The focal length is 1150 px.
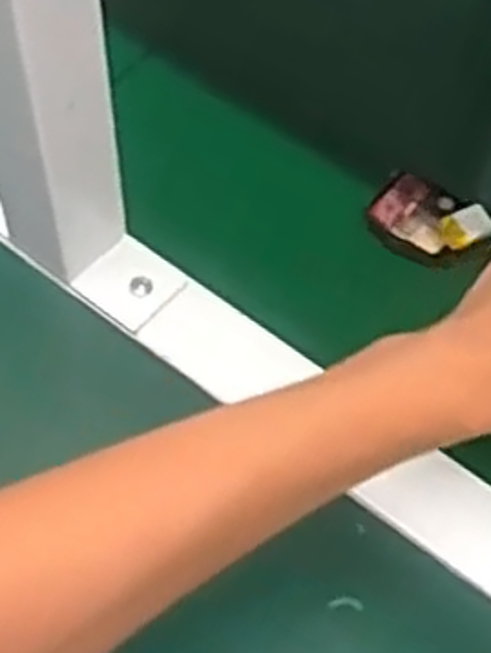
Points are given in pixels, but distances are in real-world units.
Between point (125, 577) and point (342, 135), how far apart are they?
35.7cm

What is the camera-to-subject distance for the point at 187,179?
0.630 meters

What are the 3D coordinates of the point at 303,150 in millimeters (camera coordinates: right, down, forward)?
(31, -93, 634)

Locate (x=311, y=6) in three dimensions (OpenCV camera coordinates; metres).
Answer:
(0.033, -0.162, 0.612)

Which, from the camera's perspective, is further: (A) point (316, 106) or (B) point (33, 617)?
(A) point (316, 106)

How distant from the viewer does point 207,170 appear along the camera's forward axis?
0.631 meters

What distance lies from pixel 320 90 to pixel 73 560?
0.361m

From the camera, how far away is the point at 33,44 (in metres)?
0.417

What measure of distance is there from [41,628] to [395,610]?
0.543ft

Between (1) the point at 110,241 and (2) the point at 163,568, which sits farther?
(1) the point at 110,241

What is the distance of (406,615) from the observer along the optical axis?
0.440m

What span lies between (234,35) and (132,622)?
0.356 meters

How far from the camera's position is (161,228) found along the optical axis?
633mm

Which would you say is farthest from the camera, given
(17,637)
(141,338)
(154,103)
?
(154,103)

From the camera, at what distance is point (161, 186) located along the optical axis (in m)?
0.628

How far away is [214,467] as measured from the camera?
36.2 cm

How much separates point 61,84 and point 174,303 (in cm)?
12.2

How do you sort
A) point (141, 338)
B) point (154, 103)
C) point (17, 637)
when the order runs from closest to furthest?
point (17, 637) < point (141, 338) < point (154, 103)

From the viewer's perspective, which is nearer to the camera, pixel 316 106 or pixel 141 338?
pixel 141 338

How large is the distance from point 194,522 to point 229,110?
322mm

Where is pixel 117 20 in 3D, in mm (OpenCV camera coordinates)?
(-64, -151, 593)

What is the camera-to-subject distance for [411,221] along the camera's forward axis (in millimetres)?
546

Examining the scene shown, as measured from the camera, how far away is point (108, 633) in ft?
1.131
